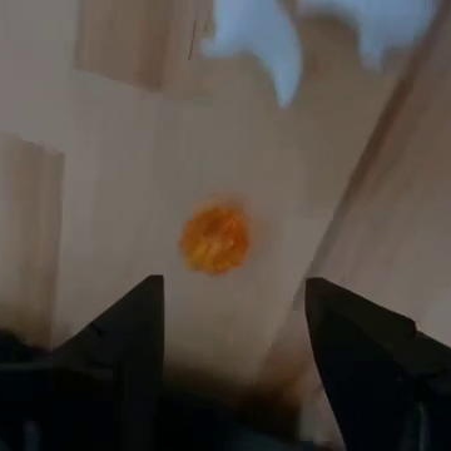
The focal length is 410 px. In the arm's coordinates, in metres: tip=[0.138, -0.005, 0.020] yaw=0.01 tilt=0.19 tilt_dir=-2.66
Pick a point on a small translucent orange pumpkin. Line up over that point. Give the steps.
Small translucent orange pumpkin: at (214, 242)
Where the gripper would land: (262, 242)
Gap right in the image ≈ -0.015 m
Gap up in the image ≈ 0.001 m
Image right, in the arm's axes = (cos(yaw), sin(yaw)) = (cos(0.01), sin(0.01)) = (1.000, 0.010)
Image up, in the arm's axes = (-sin(yaw), cos(yaw)) = (-0.010, 1.000)
Move = gap right · image right + gap up · image up = -0.015 · (1.000, 0.010) + 0.001 · (-0.010, 1.000) = (-0.015, 0.001) m
Target = tip + move = (0.138, -0.005) + (-0.015, 0.001) = (0.123, -0.004) m
Distance to move = √((-0.015)² + 0.001²) = 0.015 m
Lined up before the move (within 0.02 m)? 0.015 < 0.02, so yes
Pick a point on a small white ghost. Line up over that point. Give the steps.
Small white ghost: at (256, 31)
Where the gripper would land: (262, 242)
Gap right in the image ≈ -0.003 m
Gap up in the image ≈ 0.065 m
Image right, in the arm's axes = (cos(yaw), sin(yaw)) = (cos(0.01), sin(0.01)) = (1.000, 0.010)
Image up, in the arm's axes = (-sin(yaw), cos(yaw)) = (-0.010, 1.000)
Move = gap right · image right + gap up · image up = -0.003 · (1.000, 0.010) + 0.065 · (-0.010, 1.000) = (-0.004, 0.065) m
Target = tip + move = (0.138, -0.005) + (-0.004, 0.065) = (0.134, 0.060) m
Distance to move = √((-0.004)² + 0.065²) = 0.065 m
Lined up before the move (within 0.02 m)? 0.065 ≥ 0.02, so no
